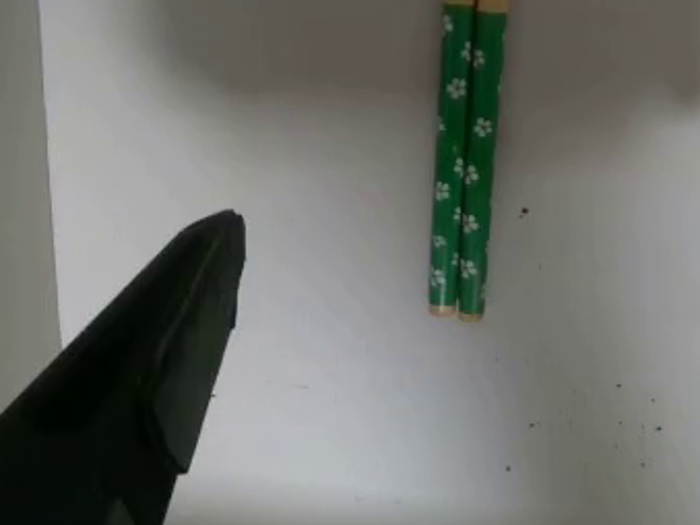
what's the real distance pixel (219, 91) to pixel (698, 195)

Straight line: 12.2cm.

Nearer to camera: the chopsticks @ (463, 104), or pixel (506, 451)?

The chopsticks @ (463, 104) sits closer.

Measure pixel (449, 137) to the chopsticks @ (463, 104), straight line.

They're about 0.8cm apart.

